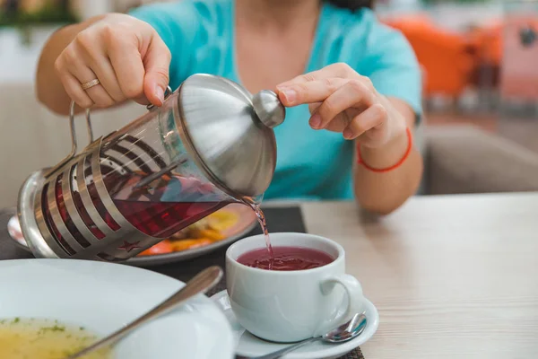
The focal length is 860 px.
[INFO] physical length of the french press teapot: 0.221 metres
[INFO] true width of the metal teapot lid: 0.099 metres
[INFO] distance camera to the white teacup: 0.607 metres
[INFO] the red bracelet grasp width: 0.062 metres
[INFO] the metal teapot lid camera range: 0.620 metres
